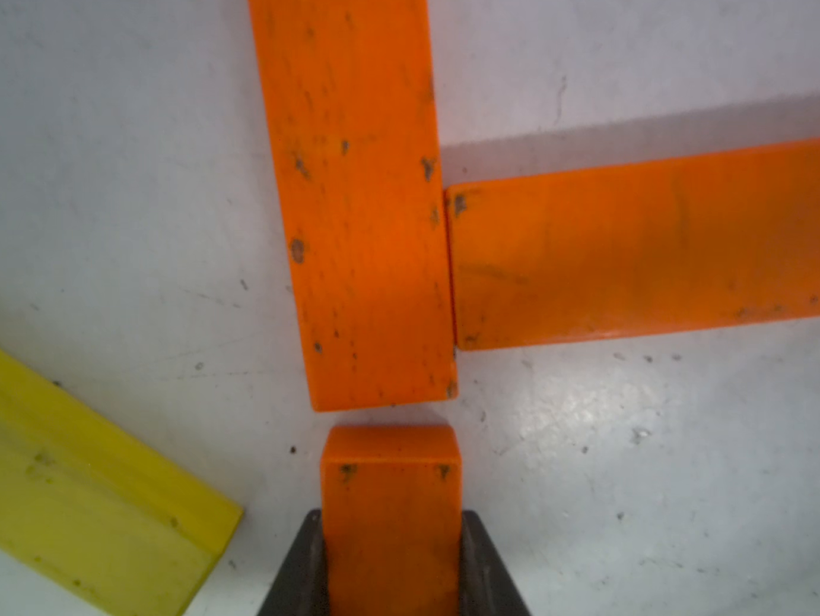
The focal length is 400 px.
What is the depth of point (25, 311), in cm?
8.7
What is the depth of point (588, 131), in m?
0.08
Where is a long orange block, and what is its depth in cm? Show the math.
Location: (772, 233)
Edge pixels: (688, 158), (708, 327)
Size in the image = √((708 - 688)² + (327 - 158)²) = 170 px
True size ≈ 2.8 cm
Depth = focal length · true size / size in the image = 400 · 2.8 / 170 = 6.6 cm
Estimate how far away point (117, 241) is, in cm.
8.3
